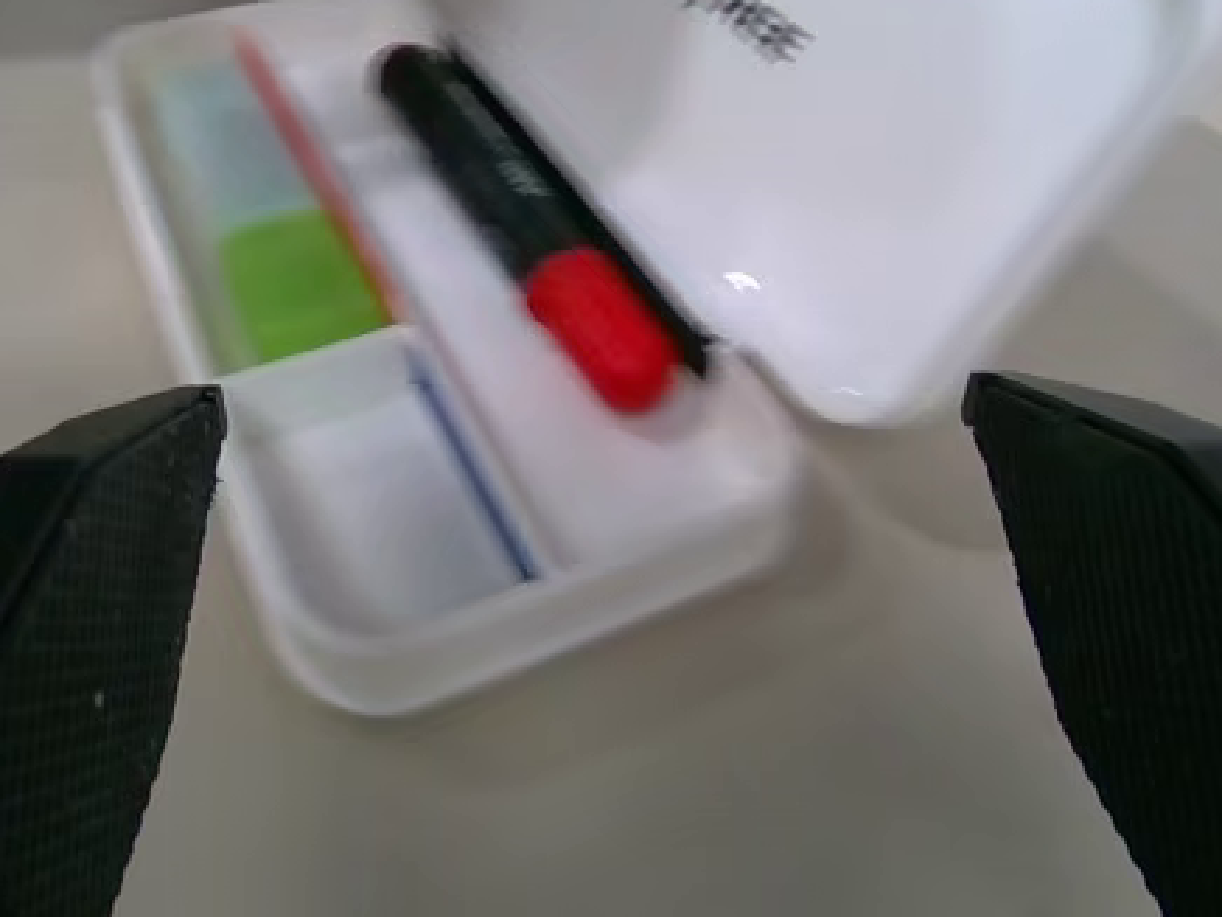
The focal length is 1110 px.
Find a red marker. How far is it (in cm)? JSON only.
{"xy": [578, 295], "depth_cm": 21.0}
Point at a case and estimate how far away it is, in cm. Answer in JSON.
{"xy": [842, 37], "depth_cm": 19.1}
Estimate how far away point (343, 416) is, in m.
0.20
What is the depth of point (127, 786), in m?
0.08
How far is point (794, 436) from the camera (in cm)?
20.1
